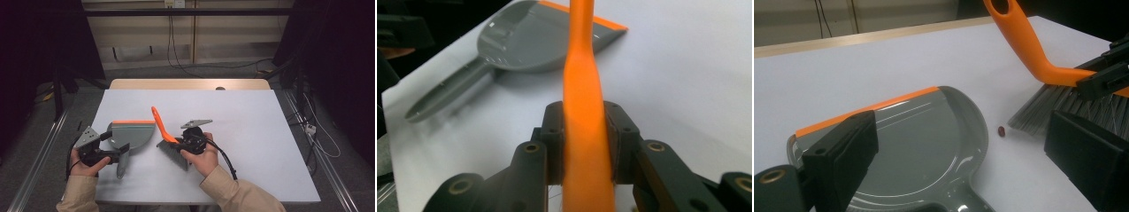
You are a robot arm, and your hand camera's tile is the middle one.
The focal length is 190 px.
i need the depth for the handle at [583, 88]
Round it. 9 cm
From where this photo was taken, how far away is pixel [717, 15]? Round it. 20 cm
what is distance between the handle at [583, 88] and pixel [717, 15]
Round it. 21 cm
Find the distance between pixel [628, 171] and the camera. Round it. 8 cm
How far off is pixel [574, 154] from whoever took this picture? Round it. 8 cm
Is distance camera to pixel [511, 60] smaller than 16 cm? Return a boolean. false
